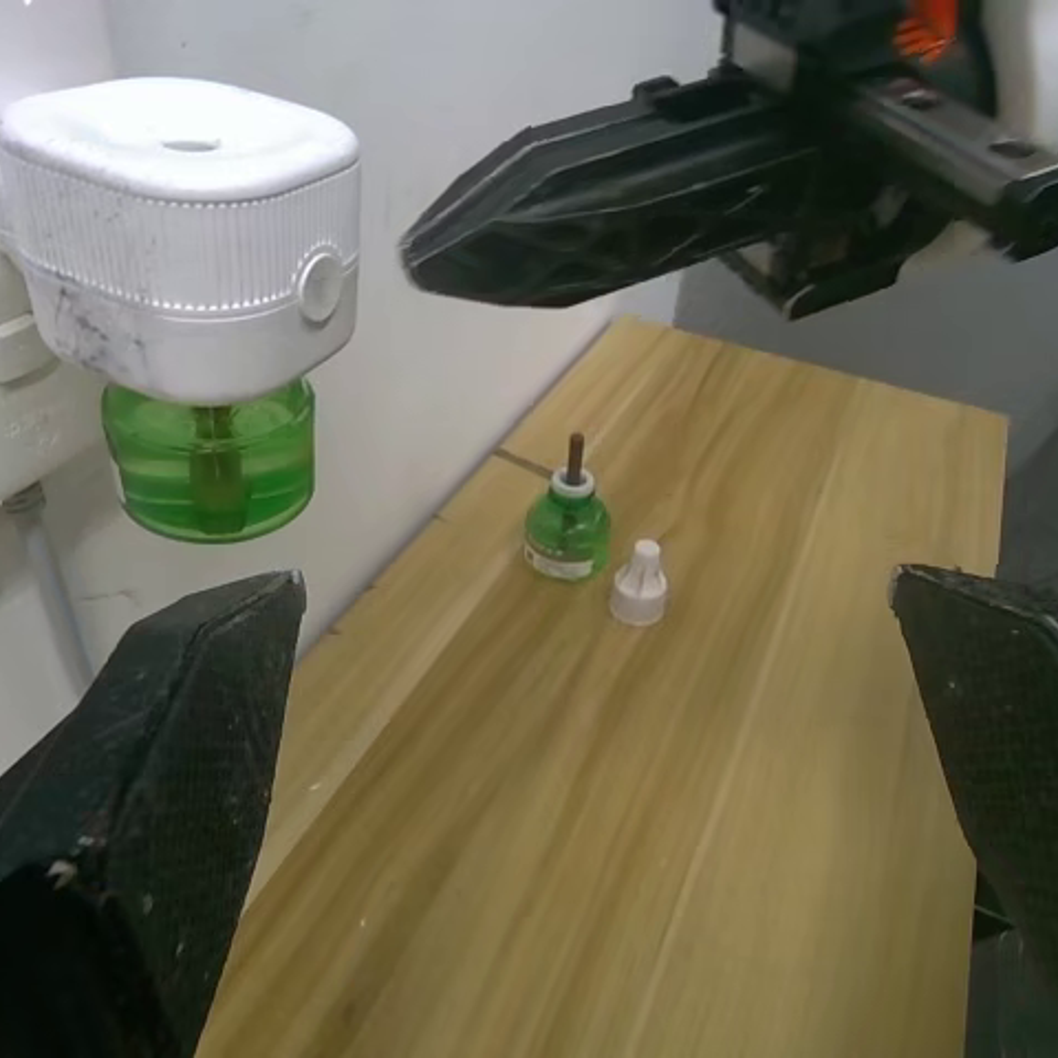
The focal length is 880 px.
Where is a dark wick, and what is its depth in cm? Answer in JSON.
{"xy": [571, 461], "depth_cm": 42.3}
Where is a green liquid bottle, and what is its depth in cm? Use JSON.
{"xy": [210, 474], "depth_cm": 17.8}
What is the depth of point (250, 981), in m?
0.284
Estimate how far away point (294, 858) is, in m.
0.318
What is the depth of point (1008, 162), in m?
0.126
